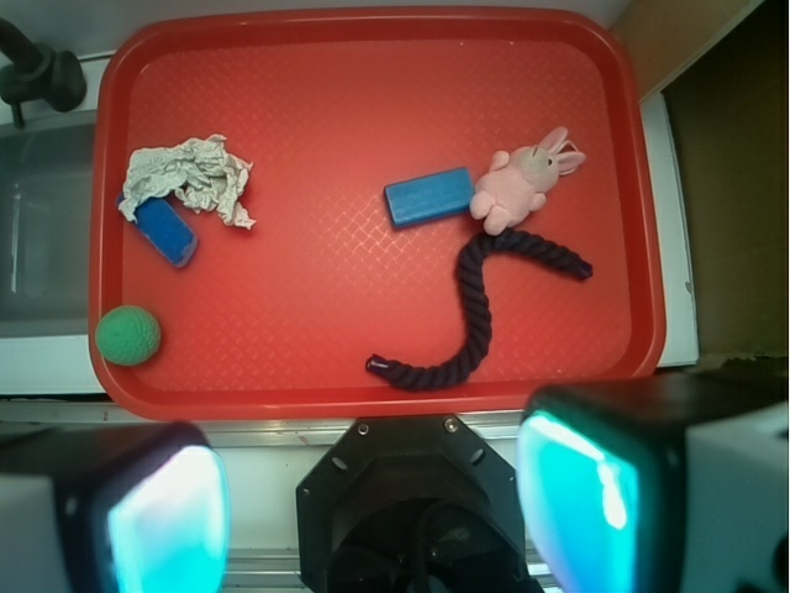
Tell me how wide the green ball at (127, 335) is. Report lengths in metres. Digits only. 0.047
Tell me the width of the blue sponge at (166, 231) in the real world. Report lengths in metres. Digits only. 0.029
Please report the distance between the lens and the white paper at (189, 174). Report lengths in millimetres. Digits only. 312
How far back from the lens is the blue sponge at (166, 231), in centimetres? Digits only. 30.9
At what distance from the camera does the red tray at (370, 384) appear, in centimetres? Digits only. 31.3
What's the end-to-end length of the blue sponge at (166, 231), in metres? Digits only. 0.058
